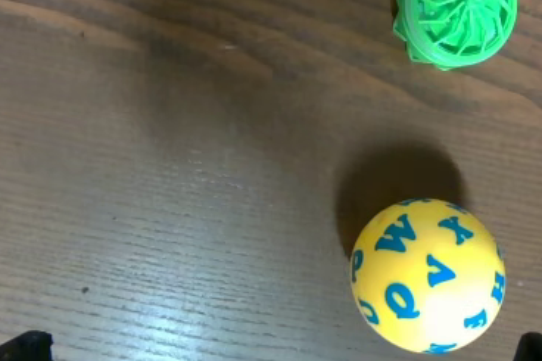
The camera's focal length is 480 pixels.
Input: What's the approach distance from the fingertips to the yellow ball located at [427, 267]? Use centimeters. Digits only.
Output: 8.0
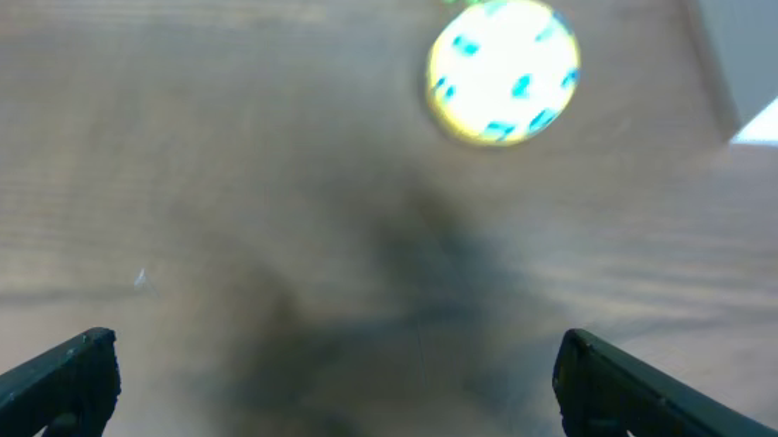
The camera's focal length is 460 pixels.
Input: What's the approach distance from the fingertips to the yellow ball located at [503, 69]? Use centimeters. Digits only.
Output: 11.8
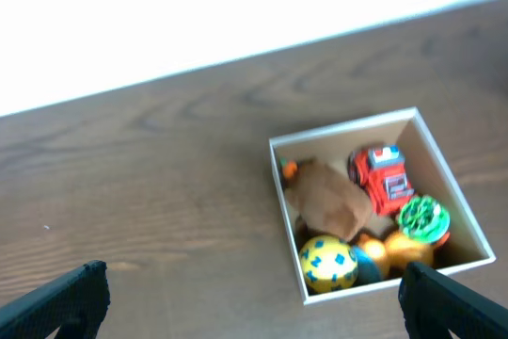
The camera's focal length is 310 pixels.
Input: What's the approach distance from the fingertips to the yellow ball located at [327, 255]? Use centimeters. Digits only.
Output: 18.2
